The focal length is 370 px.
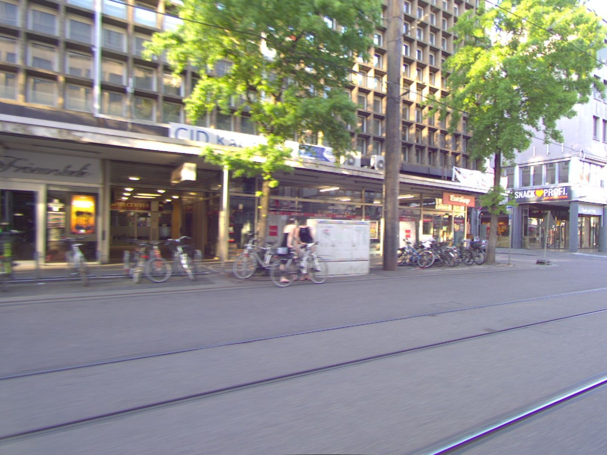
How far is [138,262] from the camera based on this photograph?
30.6 feet

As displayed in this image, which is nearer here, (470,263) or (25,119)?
(25,119)

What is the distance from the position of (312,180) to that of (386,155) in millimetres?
4990

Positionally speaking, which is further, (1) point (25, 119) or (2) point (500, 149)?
(2) point (500, 149)

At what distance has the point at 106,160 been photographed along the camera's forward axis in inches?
508

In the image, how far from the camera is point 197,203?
18.4 m

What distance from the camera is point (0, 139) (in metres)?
10.7

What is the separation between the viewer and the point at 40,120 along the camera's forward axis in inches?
376

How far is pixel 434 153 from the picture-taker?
20.0 meters

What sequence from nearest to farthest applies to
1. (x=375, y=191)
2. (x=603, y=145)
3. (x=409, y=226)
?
(x=409, y=226) → (x=375, y=191) → (x=603, y=145)

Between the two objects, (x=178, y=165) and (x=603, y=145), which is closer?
(x=178, y=165)

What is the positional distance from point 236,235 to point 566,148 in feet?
88.7

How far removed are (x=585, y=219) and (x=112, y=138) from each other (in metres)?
51.8

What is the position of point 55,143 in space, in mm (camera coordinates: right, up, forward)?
(-6912, 2254, 10998)

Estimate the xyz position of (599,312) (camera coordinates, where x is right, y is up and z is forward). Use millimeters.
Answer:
(5633, -1557, 6714)

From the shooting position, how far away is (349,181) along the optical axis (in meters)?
17.7

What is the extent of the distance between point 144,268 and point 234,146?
4.64 meters

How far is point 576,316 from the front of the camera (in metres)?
6.50

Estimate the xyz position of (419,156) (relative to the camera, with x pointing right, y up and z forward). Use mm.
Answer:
(6229, 3646, 19677)

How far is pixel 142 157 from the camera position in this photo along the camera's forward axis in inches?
504

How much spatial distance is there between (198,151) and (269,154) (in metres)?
2.71

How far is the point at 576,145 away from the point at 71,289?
110ft

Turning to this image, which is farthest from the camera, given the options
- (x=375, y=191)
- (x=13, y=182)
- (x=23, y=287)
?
(x=375, y=191)
